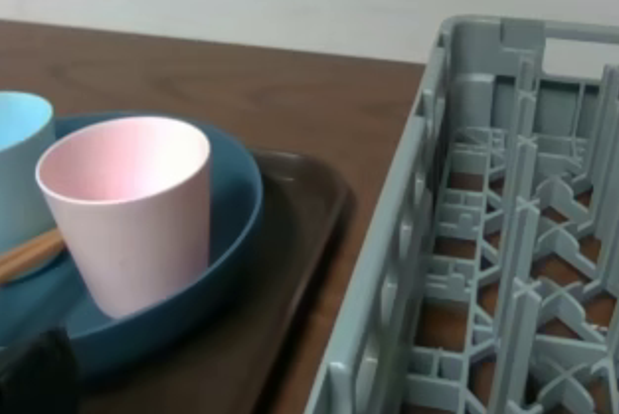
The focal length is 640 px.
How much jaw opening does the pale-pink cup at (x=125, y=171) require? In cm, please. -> 6.9 centimetres
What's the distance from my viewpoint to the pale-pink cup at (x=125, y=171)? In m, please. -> 0.324 metres
